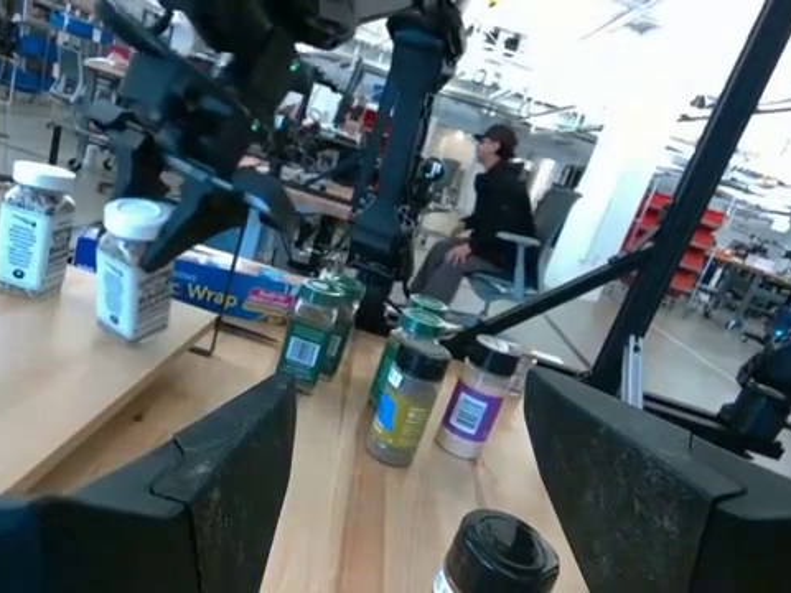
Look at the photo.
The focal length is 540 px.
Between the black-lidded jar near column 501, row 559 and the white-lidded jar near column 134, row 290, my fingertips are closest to the black-lidded jar.
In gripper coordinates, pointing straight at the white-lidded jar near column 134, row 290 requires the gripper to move down.
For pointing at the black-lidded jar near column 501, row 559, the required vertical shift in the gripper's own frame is down.
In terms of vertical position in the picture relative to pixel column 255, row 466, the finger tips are further up.
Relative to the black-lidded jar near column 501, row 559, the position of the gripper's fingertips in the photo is higher.
